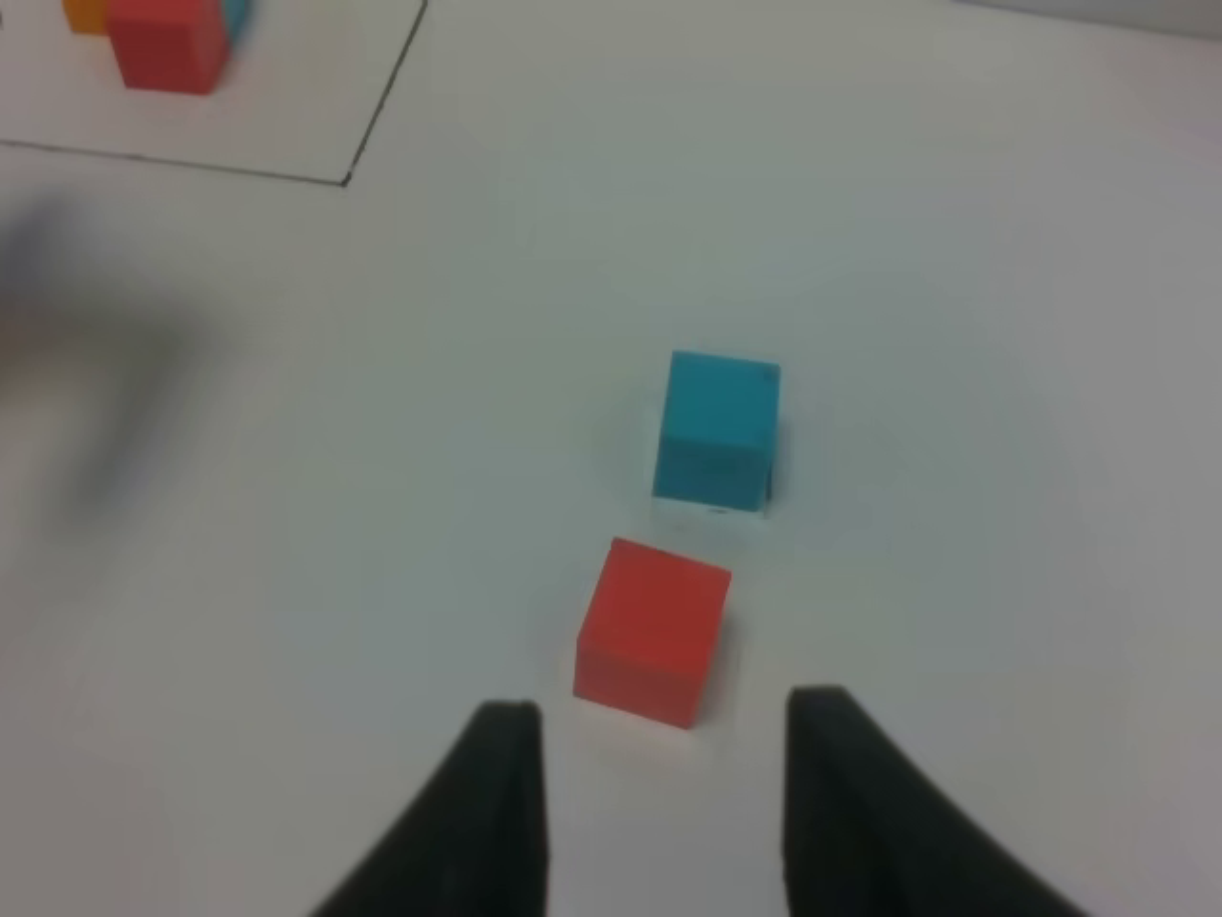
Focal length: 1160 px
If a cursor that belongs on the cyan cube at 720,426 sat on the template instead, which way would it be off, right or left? Left.
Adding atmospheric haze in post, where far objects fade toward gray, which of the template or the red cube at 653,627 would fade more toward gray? The template.
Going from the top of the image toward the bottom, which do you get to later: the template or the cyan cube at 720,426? The cyan cube.
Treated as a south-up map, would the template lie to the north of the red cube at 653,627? No.
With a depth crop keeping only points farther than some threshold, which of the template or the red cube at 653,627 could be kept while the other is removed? The template.
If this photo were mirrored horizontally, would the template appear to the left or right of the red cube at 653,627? Right.
